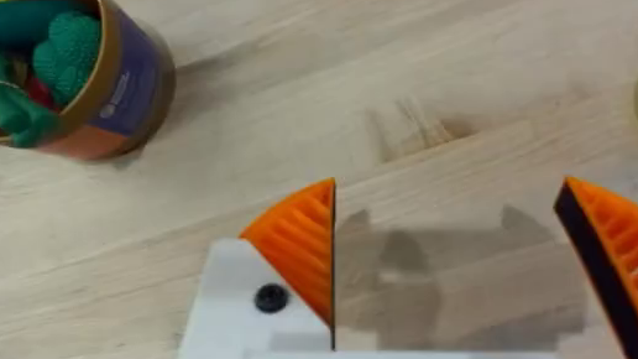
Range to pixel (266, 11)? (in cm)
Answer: 34.6
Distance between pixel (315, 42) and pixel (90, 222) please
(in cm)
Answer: 20.7
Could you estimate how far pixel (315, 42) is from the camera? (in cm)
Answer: 33.6
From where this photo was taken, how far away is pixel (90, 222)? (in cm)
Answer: 32.9
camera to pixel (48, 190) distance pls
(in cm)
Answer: 34.2
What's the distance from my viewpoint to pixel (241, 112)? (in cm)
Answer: 33.6
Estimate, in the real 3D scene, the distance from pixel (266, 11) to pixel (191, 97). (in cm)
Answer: 8.5
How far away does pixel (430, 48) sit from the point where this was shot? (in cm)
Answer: 31.6
